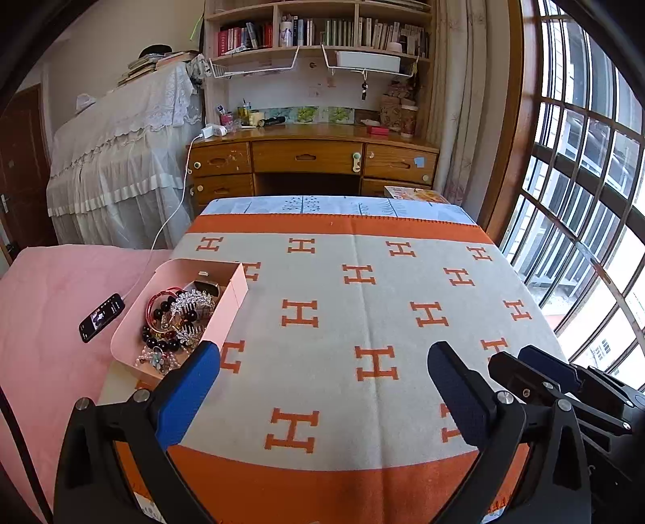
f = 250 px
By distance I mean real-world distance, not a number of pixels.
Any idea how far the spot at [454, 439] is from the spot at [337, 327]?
~19.2 cm
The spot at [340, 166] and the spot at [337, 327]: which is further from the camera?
The spot at [340, 166]
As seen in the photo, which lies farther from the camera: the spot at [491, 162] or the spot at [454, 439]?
The spot at [491, 162]
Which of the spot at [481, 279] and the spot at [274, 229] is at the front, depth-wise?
The spot at [481, 279]
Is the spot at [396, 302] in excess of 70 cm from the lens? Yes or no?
No
